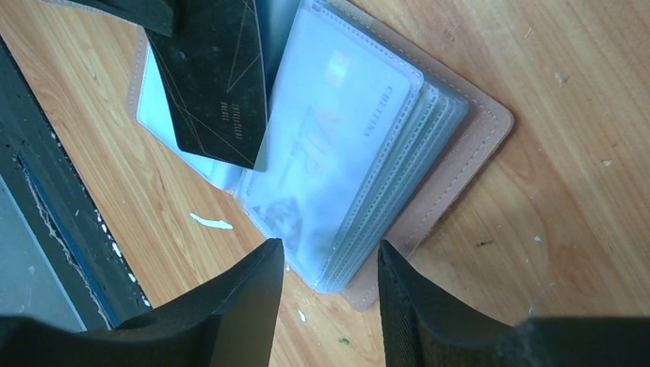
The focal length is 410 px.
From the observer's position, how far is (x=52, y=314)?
0.406 metres

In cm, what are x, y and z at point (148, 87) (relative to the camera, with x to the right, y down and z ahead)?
(-8.0, -4.3, 18.7)

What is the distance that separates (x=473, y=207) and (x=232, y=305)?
0.089 m

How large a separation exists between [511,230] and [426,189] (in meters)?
0.031

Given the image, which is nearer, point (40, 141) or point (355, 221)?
point (355, 221)

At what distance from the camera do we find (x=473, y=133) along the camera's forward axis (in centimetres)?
12.6

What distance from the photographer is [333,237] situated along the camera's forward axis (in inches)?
5.89

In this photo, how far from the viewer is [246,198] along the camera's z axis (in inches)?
7.08

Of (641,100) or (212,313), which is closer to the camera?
(212,313)

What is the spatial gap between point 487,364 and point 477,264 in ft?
0.358

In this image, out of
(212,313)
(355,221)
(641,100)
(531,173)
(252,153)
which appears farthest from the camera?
(252,153)

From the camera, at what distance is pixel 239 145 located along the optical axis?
0.171m

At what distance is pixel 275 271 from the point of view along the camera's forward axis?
12.8 cm

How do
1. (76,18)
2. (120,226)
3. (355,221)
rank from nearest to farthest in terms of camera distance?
(355,221) < (76,18) < (120,226)

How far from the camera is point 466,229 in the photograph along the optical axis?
140mm

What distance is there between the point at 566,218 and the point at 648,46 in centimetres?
5.1

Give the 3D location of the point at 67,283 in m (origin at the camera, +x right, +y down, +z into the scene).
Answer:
(-0.225, 0.088, 0.360)

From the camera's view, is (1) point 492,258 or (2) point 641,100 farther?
(1) point 492,258

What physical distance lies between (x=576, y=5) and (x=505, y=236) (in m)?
0.071

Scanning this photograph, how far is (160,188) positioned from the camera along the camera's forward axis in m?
0.244

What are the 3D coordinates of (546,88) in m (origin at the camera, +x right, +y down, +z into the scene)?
(0.064, -0.027, 0.115)

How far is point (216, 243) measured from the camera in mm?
226

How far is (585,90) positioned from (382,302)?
8.3cm
